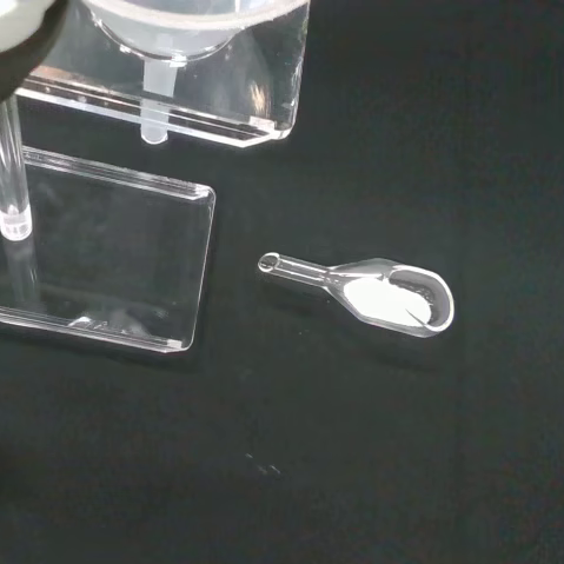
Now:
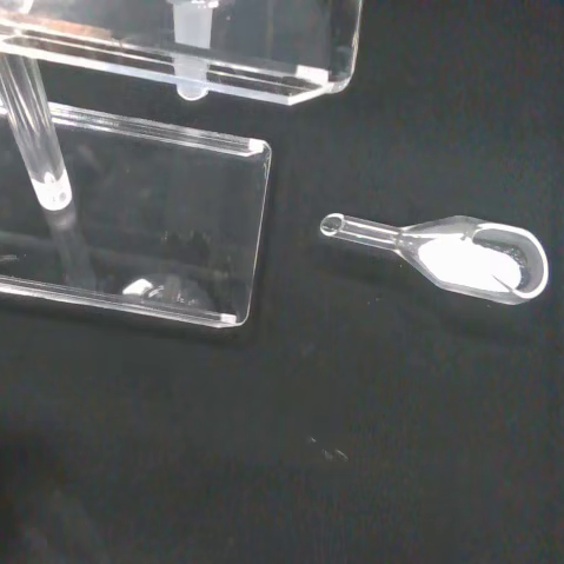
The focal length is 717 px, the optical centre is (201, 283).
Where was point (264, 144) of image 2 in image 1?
[209, 189]
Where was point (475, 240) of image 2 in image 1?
[391, 280]
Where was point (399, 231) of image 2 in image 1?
[327, 270]
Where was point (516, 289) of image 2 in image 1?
[427, 323]
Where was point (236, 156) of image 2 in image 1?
[183, 198]
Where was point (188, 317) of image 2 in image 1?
[137, 342]
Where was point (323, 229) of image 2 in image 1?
[260, 266]
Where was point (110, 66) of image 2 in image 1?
[95, 108]
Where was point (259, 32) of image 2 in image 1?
[219, 88]
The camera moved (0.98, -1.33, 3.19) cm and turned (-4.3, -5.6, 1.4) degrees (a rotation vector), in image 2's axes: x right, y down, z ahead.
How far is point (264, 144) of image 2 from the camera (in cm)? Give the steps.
Same point in image 1: (209, 189)
Lens distortion: small
Without the rotation = (209, 189) rotated by (4.3, 5.6, -1.4) degrees = (277, 132)
Parallax in x = 277 − 264 = 13 px
Pixels from centre = 277 − 201 = 76 px
Depth = (focal length × move right − pixels from centre × move ahead) ÷ parallax = (717 × 0.98 − 76 × 3.19) ÷ 13 = (702.66 − 242.44) ÷ 13 = 460.22 ÷ 13 = 35.4 cm
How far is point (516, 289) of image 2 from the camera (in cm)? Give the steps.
Same point in image 1: (427, 323)
Lens distortion: small
Without the rotation = (427, 323) rotated by (4.3, 5.6, -1.4) degrees = (507, 263)
Parallax in y = 263 − 289 = -26 px
Pixels from centre = 263 − 283 = -20 px
Depth = (focal length × move down − pixels from centre × move ahead) ÷ parallax = (717 × (-1.33) − (-20) × 3.19) ÷ (-26) = (-953.61 − (-63.8)) ÷ (-26) = -889.81 ÷ (-26) = 34.2 cm
